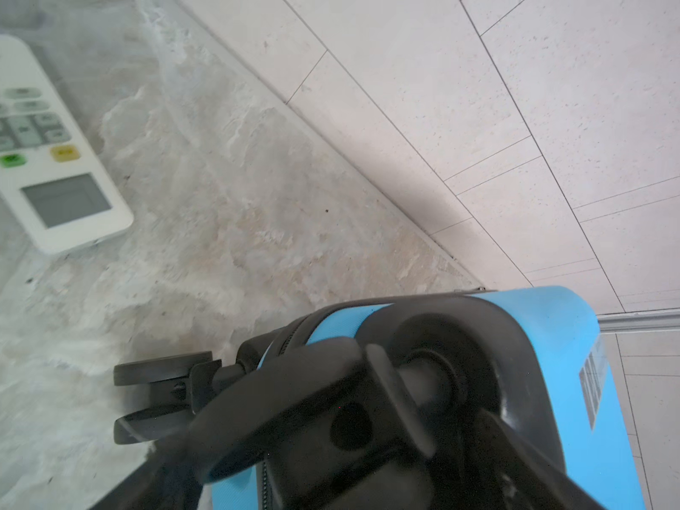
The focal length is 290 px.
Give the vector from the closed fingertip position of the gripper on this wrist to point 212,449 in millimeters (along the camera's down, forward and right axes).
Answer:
(-14, -28, -29)

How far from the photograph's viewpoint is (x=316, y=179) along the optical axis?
0.365 m

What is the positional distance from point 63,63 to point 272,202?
181 mm

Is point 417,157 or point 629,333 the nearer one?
point 417,157

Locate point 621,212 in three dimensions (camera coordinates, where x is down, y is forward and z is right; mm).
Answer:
(-61, 436, 434)

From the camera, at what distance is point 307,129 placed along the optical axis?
373mm

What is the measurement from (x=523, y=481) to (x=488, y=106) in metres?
0.398

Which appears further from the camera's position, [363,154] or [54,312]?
[363,154]

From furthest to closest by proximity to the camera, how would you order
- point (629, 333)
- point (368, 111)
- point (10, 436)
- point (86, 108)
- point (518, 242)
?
point (629, 333) > point (518, 242) > point (368, 111) > point (86, 108) > point (10, 436)

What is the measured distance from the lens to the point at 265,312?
0.280m

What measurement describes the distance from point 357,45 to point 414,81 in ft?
0.257

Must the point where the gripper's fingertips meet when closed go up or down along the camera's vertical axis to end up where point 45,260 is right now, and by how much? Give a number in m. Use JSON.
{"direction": "up", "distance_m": 0.052}

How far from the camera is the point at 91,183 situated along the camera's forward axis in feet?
0.667

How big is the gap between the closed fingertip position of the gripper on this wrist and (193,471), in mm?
44

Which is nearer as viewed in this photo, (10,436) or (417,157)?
(10,436)

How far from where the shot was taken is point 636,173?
1.258 feet

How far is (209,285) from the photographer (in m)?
0.252

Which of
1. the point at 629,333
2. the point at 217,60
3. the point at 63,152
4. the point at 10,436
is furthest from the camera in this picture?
the point at 629,333

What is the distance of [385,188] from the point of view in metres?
0.506

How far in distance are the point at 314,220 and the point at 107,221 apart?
0.644 feet

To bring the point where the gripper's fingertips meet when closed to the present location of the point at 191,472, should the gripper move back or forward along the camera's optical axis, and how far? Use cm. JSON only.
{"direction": "back", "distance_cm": 2.1}

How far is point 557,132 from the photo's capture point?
0.369 meters

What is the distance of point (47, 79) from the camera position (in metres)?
0.215

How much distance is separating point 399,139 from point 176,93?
0.285 m

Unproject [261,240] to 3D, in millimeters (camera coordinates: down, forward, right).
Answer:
(-13, 295, -81)

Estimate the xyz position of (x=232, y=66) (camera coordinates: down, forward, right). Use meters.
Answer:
(-0.192, 0.323, -0.118)

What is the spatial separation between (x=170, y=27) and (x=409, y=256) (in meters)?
0.384
